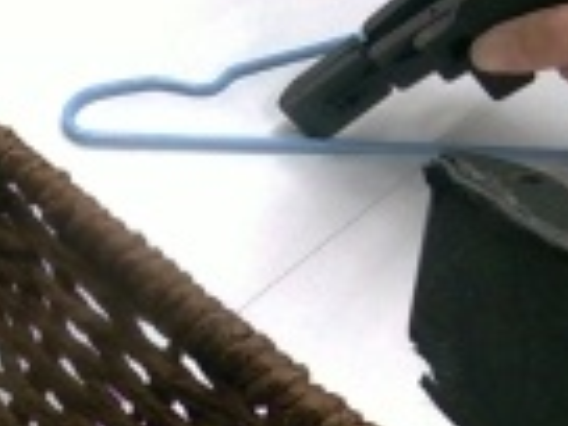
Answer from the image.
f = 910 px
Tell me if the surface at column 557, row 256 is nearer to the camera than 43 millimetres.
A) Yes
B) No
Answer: B
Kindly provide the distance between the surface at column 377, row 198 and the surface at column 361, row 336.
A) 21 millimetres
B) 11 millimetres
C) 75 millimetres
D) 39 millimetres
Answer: C
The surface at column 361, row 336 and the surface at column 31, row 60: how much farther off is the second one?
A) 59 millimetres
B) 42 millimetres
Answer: A
